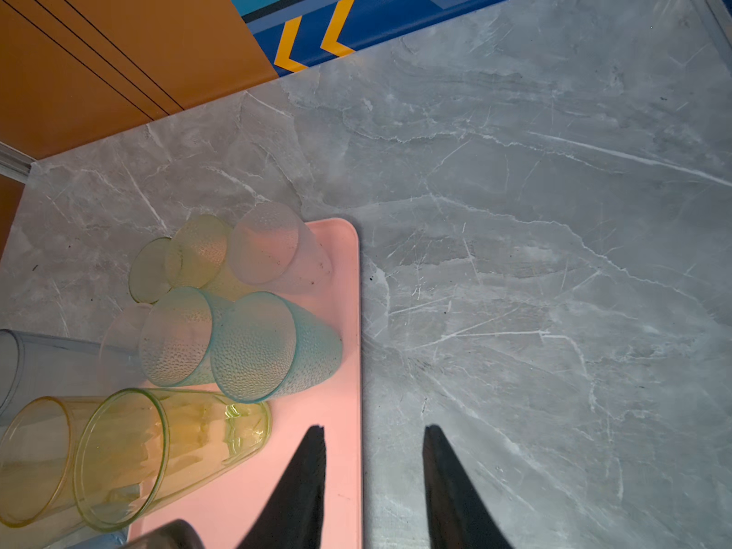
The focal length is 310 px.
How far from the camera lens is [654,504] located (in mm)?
232

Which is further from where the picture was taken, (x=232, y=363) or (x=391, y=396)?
(x=391, y=396)

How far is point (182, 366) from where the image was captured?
262 millimetres

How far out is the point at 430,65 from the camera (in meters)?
0.41

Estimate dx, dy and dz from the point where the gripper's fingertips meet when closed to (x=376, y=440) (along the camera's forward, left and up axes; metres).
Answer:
(0.214, -0.006, -0.105)

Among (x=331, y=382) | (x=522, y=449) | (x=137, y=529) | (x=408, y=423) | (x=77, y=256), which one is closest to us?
(x=522, y=449)

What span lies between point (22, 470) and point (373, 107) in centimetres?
49.0

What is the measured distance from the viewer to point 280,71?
20.45 inches

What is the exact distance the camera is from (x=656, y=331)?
258 mm

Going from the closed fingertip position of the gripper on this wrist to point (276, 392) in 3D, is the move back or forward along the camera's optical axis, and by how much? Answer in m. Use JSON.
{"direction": "forward", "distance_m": 0.135}

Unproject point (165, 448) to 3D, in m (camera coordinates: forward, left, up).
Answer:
(0.216, 0.134, -0.109)

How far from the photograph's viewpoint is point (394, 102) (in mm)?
413

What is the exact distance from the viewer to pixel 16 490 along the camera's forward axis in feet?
0.85

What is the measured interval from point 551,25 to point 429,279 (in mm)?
338

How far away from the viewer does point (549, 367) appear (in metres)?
0.28

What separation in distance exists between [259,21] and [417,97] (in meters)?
0.26

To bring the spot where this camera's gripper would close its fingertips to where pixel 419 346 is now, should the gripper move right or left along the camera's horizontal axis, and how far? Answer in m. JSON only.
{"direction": "right", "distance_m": 0.051}

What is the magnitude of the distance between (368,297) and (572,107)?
0.30 meters

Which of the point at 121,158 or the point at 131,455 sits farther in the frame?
the point at 121,158

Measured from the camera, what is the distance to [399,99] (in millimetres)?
412

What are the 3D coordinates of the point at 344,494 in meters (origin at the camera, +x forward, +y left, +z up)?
(0.303, 0.020, -0.198)

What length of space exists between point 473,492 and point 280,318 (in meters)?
0.20

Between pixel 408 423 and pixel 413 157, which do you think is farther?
pixel 413 157

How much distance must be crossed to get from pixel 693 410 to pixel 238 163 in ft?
1.89

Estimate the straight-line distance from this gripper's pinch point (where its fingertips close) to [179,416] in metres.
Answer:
0.20

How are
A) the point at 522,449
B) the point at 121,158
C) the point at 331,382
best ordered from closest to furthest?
the point at 522,449 < the point at 331,382 < the point at 121,158

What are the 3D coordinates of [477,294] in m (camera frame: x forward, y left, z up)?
(0.314, -0.116, -0.019)
